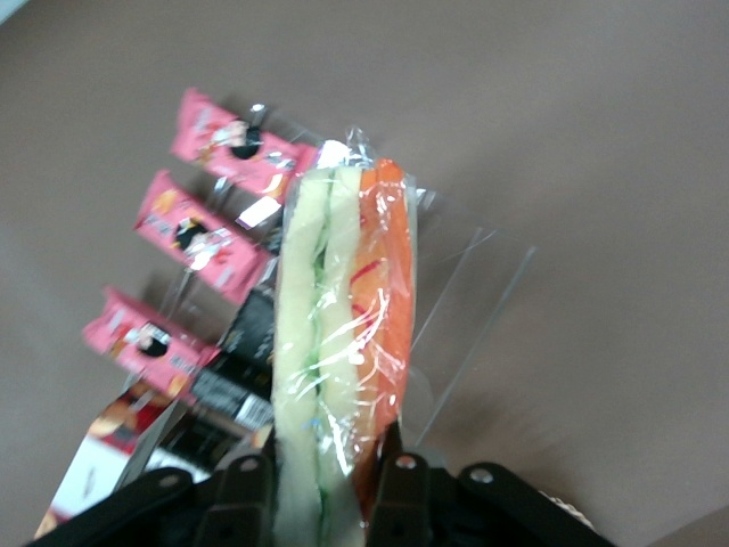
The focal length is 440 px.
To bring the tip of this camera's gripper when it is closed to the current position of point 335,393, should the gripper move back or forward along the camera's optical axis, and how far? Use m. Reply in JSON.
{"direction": "back", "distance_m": 0.025}

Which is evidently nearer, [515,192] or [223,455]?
[223,455]

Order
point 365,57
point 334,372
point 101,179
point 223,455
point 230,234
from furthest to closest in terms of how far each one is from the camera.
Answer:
point 101,179, point 365,57, point 230,234, point 223,455, point 334,372

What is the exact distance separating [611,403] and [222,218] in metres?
0.431

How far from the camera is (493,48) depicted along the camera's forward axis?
0.394m

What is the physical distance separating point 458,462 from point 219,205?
1.179 ft

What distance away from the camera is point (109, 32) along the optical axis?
409mm

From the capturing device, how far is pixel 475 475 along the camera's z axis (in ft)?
0.335

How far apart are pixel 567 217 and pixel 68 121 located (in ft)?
1.609

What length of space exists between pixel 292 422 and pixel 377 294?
0.046 m

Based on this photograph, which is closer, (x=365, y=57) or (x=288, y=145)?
(x=288, y=145)

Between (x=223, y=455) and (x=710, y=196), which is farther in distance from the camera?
(x=710, y=196)

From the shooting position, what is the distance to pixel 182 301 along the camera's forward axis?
0.446 m

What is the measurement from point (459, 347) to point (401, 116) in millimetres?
230

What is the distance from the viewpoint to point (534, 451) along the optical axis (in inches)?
17.87

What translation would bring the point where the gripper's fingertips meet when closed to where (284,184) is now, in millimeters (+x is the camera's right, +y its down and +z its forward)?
(-60, -127, 202)

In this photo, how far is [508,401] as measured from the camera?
447 millimetres

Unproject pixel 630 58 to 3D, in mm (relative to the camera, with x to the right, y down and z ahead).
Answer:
(234, -193, 389)

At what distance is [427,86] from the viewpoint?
0.402 metres

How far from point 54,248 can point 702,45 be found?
645mm

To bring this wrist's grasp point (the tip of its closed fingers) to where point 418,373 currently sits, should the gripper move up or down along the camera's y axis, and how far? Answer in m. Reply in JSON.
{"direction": "down", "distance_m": 0.047}

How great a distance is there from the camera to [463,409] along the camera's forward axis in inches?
17.75

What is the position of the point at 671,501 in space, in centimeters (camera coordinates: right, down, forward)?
(31.6, 23.8, 45.4)

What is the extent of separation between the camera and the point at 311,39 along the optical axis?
401 millimetres

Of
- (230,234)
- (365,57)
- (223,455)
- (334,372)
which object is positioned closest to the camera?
(334,372)

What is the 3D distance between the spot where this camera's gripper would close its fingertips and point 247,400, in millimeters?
172

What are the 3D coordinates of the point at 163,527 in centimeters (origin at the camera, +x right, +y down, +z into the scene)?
(-4.6, 5.6, 9.7)
